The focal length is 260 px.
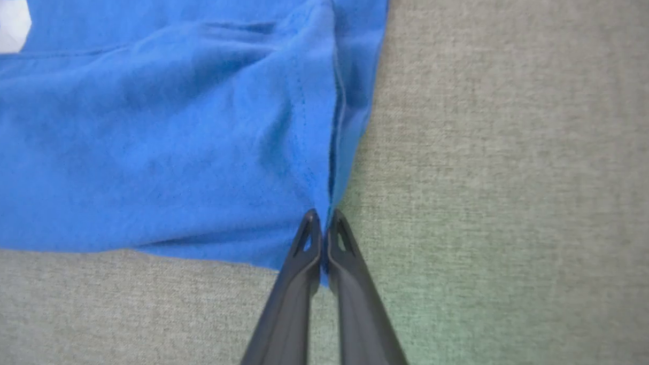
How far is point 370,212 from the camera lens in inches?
4.06

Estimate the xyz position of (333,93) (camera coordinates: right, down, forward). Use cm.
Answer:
(0.3, -3.1, 9.2)

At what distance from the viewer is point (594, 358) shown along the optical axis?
3.72 inches

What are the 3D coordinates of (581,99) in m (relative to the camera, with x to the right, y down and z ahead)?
(0.104, -0.033, 0.101)

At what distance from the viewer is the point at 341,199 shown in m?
0.104

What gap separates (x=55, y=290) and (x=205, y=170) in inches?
3.64

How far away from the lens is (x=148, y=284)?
109 mm

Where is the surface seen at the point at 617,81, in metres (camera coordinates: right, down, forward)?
(0.121, -0.042, 0.102)

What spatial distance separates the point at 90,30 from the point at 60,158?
0.061 m

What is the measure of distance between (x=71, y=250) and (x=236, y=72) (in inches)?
4.17

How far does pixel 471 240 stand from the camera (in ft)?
0.329

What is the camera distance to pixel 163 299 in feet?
0.354

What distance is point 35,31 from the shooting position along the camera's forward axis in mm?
120

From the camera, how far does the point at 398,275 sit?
10.1cm

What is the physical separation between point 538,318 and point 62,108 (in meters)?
0.209

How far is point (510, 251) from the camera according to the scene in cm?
9.9

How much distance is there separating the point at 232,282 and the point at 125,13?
0.430 ft

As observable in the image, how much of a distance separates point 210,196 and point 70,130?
6.9cm
